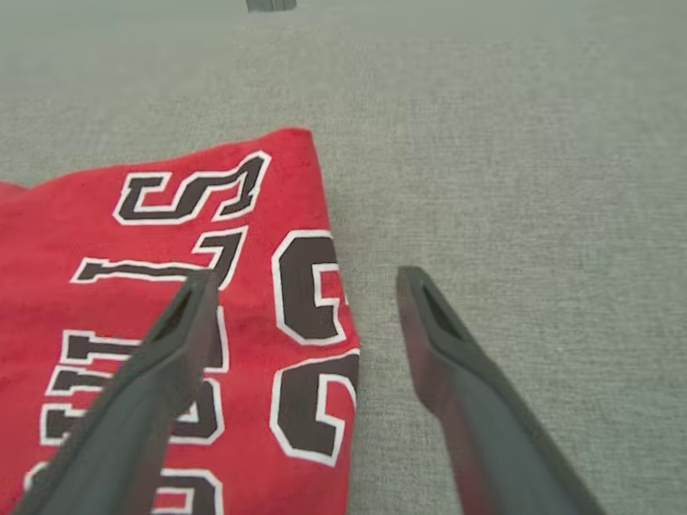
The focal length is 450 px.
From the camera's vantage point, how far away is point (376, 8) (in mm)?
349

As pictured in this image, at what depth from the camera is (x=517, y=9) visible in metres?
0.332

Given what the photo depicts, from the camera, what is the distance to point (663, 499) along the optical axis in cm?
14.8

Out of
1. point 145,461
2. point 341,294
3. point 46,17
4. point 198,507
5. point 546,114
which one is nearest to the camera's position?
point 145,461

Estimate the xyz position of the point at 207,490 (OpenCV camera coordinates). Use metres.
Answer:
(-0.039, 0.067, 0.126)

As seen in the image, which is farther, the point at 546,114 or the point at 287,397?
the point at 546,114

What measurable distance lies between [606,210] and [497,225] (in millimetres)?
48

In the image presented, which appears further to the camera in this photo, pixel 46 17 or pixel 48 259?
pixel 46 17

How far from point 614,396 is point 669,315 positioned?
0.136ft

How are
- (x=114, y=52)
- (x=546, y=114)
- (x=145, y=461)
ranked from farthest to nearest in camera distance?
(x=114, y=52)
(x=546, y=114)
(x=145, y=461)

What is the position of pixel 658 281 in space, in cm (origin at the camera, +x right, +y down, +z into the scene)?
(12.2, 0.9, 18.7)

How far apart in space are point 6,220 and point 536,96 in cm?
27.4

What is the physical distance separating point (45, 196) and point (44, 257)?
34 mm

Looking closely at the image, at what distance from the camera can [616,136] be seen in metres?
0.235

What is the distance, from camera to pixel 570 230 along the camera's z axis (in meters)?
0.202

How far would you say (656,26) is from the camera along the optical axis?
30.5cm

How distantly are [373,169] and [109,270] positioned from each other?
0.435 ft

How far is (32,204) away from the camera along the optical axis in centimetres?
17.9

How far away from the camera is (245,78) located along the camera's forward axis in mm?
286

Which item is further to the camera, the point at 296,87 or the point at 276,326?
the point at 296,87

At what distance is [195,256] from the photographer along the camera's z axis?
0.169m

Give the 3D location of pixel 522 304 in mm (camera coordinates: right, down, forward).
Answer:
(69, 18, 183)

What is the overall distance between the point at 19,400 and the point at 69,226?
0.070 meters
